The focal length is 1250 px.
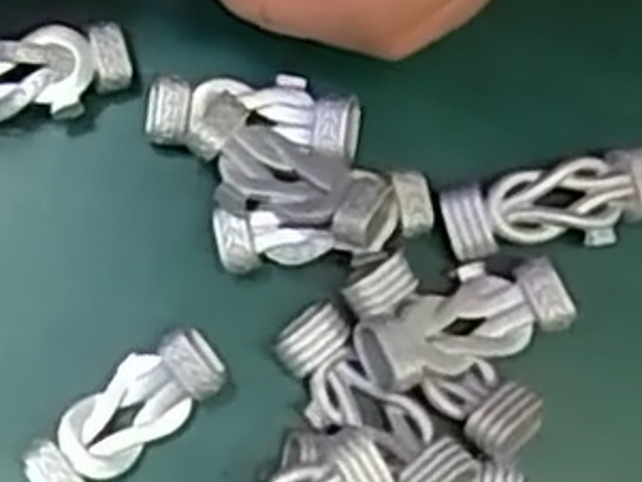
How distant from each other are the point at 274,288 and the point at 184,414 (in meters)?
0.031

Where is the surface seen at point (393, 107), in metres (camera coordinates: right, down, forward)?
(0.015, -0.028, 0.260)

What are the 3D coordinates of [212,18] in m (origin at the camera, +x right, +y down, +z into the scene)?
(-0.023, -0.048, 0.265)

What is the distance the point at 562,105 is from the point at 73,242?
0.106 m

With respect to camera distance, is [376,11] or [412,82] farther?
[412,82]

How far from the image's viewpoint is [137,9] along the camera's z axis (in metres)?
0.265

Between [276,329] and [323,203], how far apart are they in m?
0.029

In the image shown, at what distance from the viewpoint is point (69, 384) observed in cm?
24.8

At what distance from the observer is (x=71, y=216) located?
0.253 m

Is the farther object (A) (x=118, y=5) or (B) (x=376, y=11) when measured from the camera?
(A) (x=118, y=5)

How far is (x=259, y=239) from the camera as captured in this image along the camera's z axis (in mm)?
249

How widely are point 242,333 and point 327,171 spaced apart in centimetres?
3.7

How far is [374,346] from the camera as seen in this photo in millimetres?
241

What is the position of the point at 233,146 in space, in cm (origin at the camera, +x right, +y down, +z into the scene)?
(-1.7, -1.9, 24.6)

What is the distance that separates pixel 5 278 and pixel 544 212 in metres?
0.109

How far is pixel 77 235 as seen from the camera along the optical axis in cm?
25.3

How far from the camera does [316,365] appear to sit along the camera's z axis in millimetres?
248

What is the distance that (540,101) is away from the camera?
0.869 feet

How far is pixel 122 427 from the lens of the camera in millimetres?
246

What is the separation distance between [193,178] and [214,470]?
0.194 feet
